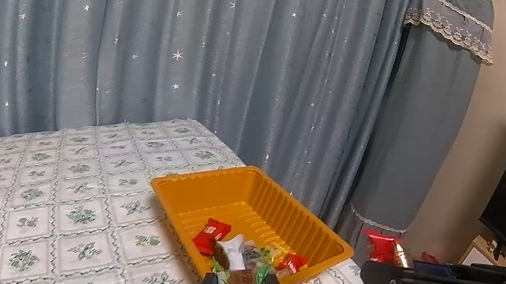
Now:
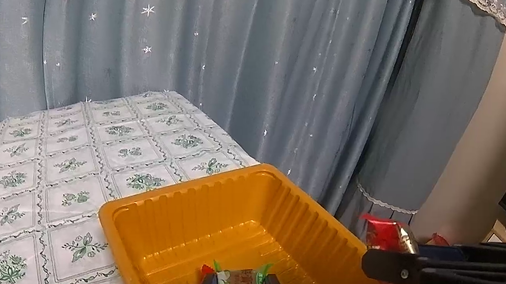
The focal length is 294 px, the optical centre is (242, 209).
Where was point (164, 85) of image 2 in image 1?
[188, 115]
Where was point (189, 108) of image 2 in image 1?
[206, 133]
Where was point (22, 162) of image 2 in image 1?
[85, 159]
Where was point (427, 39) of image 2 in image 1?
[409, 74]
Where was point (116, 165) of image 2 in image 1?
[155, 165]
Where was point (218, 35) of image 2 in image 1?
[231, 75]
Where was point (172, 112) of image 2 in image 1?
[193, 135]
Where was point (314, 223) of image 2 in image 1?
[279, 199]
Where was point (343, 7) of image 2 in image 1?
[337, 49]
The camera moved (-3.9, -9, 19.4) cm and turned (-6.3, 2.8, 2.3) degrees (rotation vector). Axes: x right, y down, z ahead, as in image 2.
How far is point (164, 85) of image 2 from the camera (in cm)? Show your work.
Same point in image 1: (188, 115)
Lens distortion: too large to triangulate
Depth by eye ≈ 69.3 cm
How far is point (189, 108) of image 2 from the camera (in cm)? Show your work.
Same point in image 1: (206, 133)
Lens distortion: too large to triangulate
Depth by eye ≈ 61.6 cm
